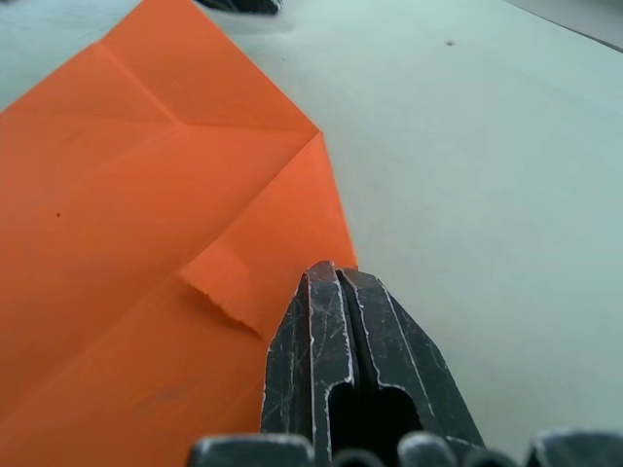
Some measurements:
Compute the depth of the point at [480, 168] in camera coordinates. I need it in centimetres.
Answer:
Roughly 13.8 centimetres from the viewpoint.
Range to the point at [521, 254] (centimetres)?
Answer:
It's roughly 11.7 centimetres from the lens.
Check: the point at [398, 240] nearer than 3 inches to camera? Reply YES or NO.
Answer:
NO
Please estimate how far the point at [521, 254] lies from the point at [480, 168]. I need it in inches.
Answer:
About 1.4 inches apart.
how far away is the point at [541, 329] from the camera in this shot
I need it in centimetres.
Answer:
The camera is 10.2 centimetres from the point at [541, 329].
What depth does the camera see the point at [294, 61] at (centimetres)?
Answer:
17.0 centimetres.
